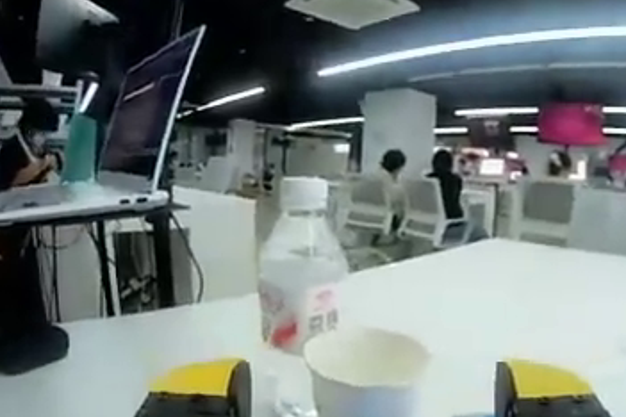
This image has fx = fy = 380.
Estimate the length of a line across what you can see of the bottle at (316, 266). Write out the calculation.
Physical span ≈ 6.1 cm
Opposite edges: (259, 266), (348, 266)
Span in pixels = 348 - 259 = 89 px
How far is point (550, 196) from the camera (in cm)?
225.2
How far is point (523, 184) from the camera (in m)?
2.401
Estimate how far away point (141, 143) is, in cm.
50.2
